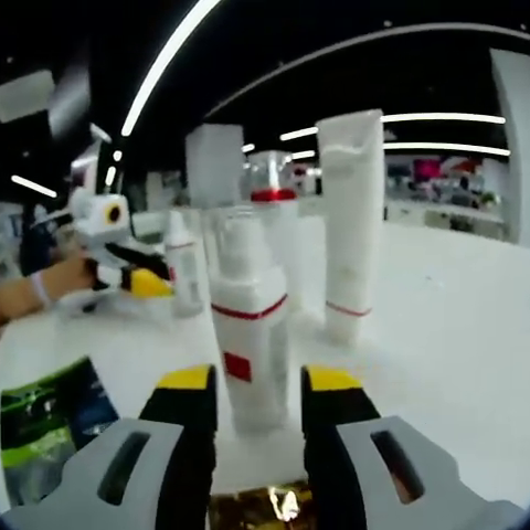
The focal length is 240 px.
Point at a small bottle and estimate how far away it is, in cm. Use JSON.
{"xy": [247, 287], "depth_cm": 8.2}
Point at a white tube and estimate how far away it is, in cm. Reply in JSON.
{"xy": [350, 138], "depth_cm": 14.1}
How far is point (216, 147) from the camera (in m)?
4.16
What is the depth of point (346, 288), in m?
0.17
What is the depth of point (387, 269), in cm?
34.3
